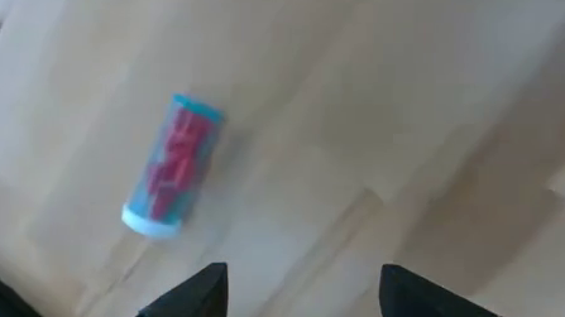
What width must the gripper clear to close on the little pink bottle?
approximately 28 mm
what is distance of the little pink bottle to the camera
approximately 199 mm
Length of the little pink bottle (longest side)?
approximately 69 mm
